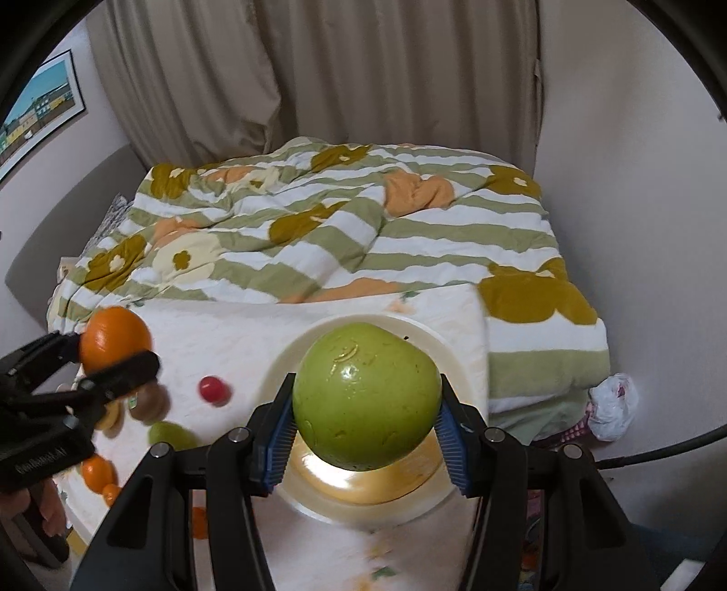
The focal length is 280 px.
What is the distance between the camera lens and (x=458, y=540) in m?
0.158

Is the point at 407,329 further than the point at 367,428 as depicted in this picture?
Yes

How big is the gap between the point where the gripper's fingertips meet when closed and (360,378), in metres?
0.048

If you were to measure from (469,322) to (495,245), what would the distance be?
0.420 meters

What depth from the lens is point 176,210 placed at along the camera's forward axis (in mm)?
845

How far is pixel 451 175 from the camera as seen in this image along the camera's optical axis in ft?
2.525

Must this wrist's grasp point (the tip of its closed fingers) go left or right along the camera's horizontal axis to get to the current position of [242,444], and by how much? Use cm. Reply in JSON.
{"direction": "left", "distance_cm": 3.6}

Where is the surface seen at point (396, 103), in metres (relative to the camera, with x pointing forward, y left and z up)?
(0.967, -0.142, 0.899)

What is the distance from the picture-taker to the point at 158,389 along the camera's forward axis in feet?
0.857

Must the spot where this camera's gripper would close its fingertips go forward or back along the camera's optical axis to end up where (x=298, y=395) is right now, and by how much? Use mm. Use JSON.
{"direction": "back", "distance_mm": 38}

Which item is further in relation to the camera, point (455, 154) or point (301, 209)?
point (455, 154)

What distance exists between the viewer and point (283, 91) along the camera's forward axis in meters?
0.923

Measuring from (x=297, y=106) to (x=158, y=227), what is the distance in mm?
796

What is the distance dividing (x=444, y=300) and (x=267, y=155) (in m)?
1.155

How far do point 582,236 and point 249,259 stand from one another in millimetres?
989

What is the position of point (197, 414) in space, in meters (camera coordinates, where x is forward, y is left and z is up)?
(0.261, 0.189, -0.118)

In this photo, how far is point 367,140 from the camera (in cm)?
115.5

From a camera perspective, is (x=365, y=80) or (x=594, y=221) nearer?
(x=594, y=221)

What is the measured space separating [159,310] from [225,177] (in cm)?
78.4

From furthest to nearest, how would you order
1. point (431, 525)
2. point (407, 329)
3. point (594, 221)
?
point (594, 221) > point (407, 329) > point (431, 525)

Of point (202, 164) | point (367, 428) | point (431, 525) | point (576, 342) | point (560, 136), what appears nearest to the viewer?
point (367, 428)

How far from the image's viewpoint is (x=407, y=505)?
17.5 cm

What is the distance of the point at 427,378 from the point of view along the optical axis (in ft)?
0.293

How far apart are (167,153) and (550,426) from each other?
2021 mm

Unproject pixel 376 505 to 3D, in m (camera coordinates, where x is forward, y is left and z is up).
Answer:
(0.188, -0.010, -0.159)

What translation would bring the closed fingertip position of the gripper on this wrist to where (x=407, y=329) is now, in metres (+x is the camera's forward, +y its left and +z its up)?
(0.137, -0.041, 0.018)

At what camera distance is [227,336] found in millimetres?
320
